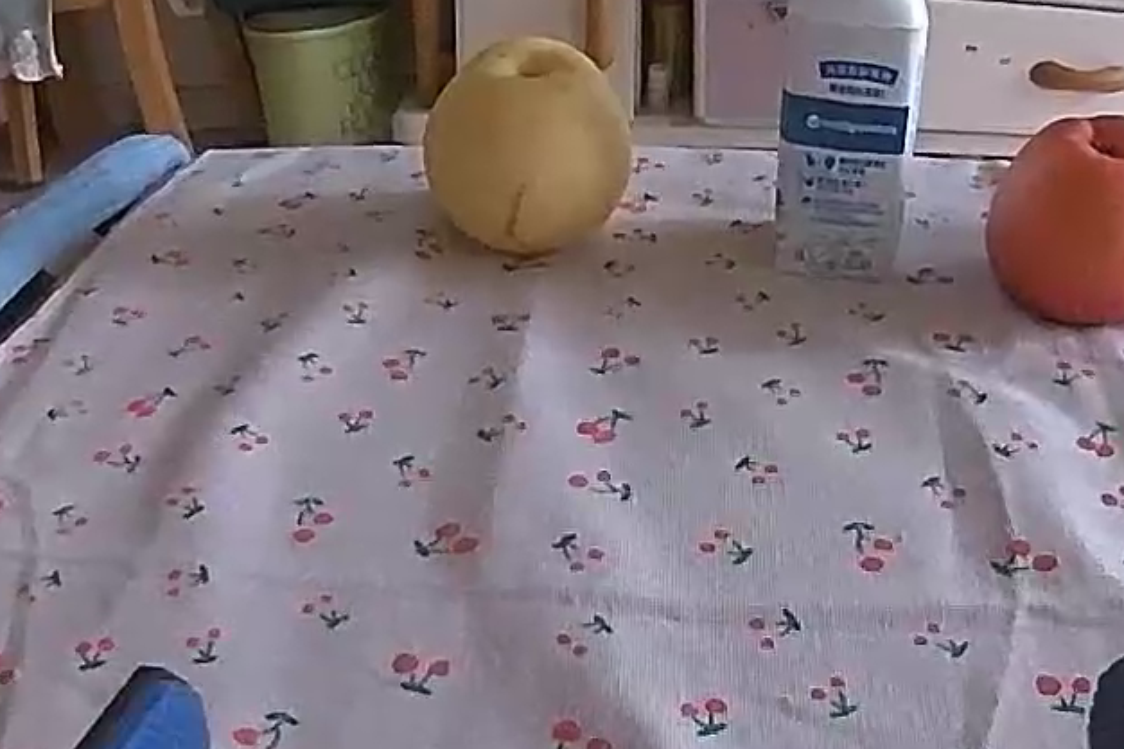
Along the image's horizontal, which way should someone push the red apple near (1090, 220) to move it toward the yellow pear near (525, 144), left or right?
Left.
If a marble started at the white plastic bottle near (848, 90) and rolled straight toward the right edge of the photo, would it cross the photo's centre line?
No.
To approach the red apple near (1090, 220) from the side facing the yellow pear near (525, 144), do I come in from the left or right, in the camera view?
Left.
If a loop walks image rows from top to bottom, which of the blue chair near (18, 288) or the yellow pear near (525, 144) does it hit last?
The blue chair.
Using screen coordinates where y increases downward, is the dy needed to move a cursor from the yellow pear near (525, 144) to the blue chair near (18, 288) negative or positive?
Positive.
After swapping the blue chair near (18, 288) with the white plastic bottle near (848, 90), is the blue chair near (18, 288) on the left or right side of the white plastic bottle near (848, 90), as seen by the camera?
Right.
